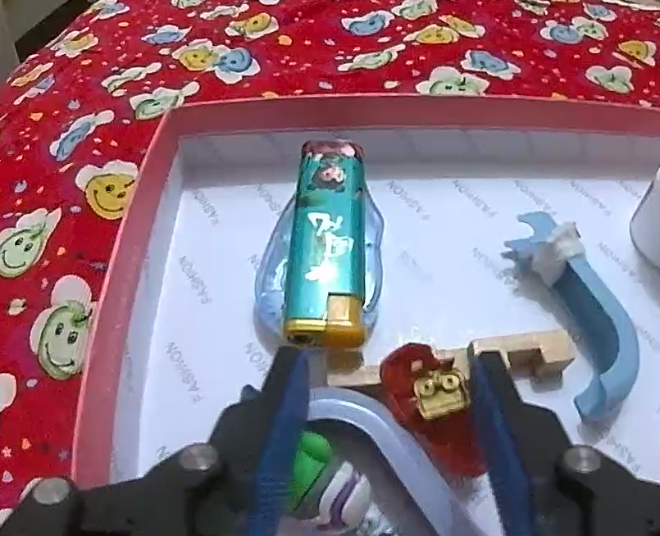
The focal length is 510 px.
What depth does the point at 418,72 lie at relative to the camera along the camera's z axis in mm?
259

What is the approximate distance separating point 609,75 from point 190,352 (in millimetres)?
305

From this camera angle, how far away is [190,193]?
200 mm

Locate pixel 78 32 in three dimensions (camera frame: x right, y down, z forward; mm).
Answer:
(-236, -207, 381)

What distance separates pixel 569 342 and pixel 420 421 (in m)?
0.06

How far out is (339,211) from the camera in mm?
159

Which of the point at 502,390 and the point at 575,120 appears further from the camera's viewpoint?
the point at 575,120

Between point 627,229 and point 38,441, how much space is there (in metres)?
0.24

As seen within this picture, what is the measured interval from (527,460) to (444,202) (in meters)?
0.13

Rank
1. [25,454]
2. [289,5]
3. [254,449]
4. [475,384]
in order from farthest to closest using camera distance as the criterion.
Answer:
[289,5] → [25,454] → [475,384] → [254,449]

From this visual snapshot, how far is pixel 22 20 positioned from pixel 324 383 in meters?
1.81

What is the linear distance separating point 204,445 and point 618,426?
0.420ft

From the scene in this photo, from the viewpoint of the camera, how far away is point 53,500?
0.228 ft

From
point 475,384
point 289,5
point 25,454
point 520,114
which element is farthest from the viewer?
point 289,5

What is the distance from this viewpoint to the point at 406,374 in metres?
0.14

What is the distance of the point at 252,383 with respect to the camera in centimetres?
15.2

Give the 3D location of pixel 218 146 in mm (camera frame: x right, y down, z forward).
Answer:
(-46, -48, 196)

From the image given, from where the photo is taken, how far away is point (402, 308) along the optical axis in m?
0.17

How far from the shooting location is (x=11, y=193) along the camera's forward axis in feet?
0.70

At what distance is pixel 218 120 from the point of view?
18.9 cm

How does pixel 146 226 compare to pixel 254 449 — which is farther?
pixel 146 226

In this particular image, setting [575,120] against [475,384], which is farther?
[575,120]

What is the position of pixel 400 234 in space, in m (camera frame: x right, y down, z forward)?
(0.026, -0.012, 0.185)
